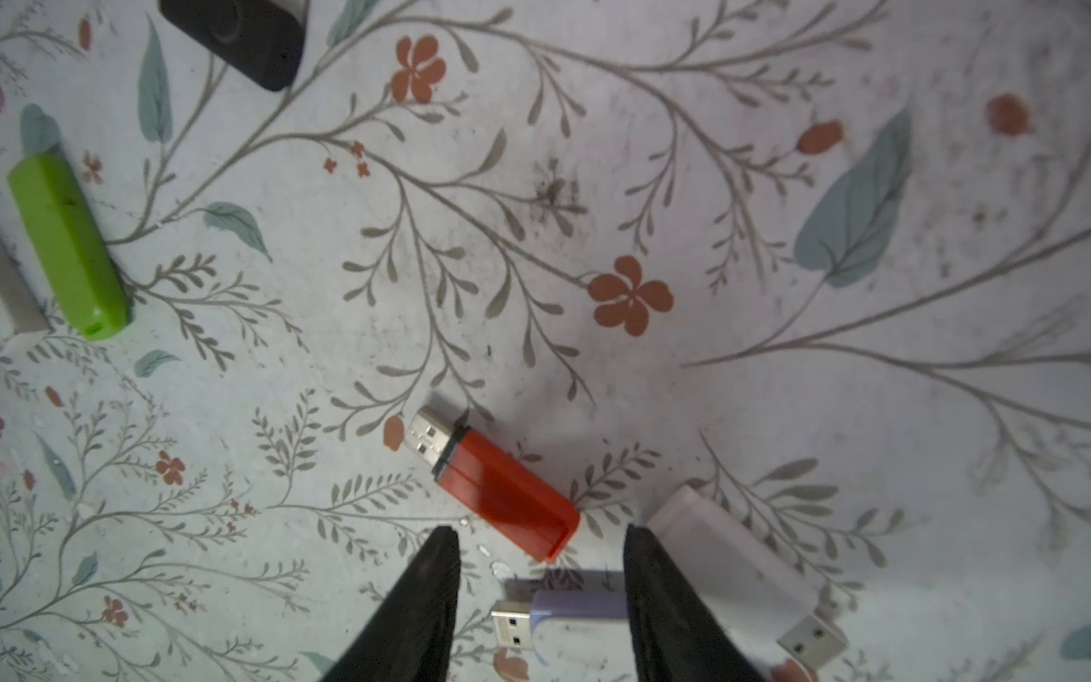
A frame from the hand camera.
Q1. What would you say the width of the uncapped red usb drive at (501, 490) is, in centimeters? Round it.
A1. The real width of the uncapped red usb drive at (501, 490) is roughly 2 cm.

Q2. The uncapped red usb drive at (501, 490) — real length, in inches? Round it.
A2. End to end, the uncapped red usb drive at (501, 490) spans about 2 in.

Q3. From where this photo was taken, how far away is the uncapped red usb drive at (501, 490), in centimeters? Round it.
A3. In this image, the depth of the uncapped red usb drive at (501, 490) is roughly 10 cm.

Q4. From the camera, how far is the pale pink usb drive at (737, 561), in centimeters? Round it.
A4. The pale pink usb drive at (737, 561) is at a depth of 9 cm.

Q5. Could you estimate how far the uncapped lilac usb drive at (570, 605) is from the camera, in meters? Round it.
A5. In this image, the depth of the uncapped lilac usb drive at (570, 605) is roughly 0.11 m.

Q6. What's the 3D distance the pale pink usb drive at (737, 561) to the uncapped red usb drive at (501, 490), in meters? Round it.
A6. The distance separating the pale pink usb drive at (737, 561) and the uncapped red usb drive at (501, 490) is roughly 0.06 m.

